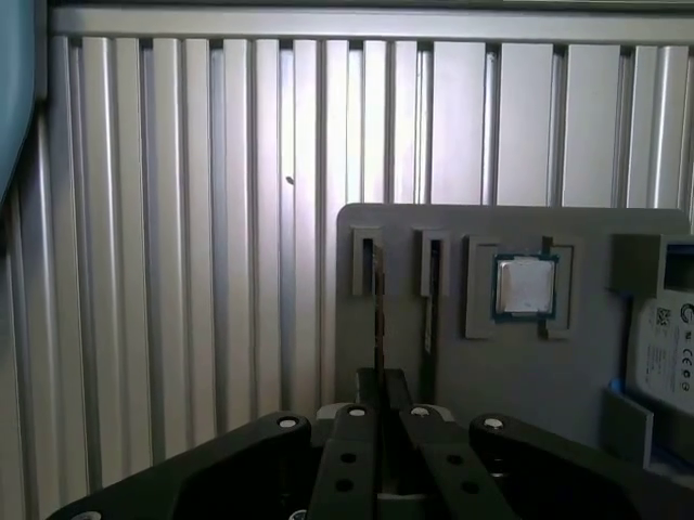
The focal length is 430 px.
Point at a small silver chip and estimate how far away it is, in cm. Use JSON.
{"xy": [524, 276], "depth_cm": 23.6}
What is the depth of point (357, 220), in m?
0.244
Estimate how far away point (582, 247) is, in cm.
23.9
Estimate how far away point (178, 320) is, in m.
0.254
